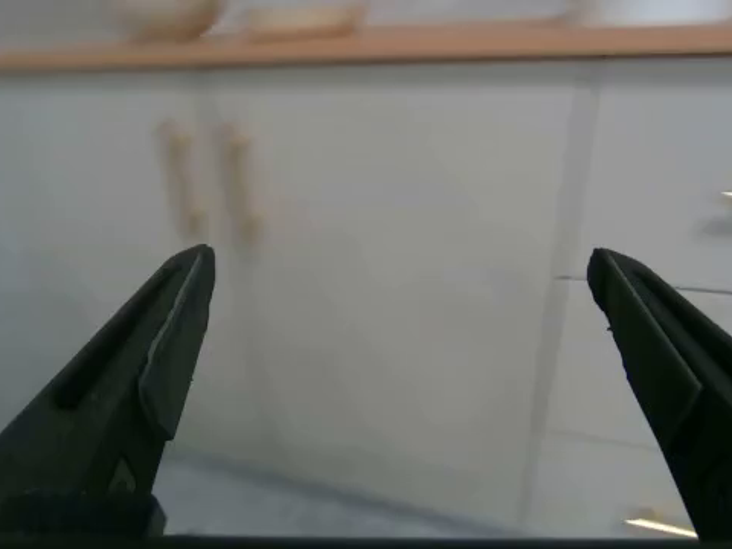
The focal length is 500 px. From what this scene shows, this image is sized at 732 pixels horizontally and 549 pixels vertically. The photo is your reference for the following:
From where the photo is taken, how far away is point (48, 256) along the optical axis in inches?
29.79

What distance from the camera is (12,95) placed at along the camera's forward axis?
1.985ft

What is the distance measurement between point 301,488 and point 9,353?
1.829 feet

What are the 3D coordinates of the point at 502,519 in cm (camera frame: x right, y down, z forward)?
(22.8, 41.0, 82.9)

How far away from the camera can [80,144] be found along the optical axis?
0.62 m

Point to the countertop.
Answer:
(386, 44)

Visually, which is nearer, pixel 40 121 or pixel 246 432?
pixel 40 121

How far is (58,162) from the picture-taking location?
64.7cm

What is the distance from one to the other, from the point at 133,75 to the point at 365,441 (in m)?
0.61

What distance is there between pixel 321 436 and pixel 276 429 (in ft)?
0.26

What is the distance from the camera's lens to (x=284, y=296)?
2.263 feet

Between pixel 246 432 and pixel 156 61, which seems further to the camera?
pixel 246 432

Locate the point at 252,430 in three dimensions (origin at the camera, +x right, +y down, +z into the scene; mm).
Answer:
(-196, 271, 861)

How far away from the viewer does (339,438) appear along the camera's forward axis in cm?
81.1

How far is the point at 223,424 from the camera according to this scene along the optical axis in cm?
88.3

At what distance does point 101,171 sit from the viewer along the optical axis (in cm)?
63.3

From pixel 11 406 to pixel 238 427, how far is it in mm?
399

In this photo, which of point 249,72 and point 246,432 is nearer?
point 249,72
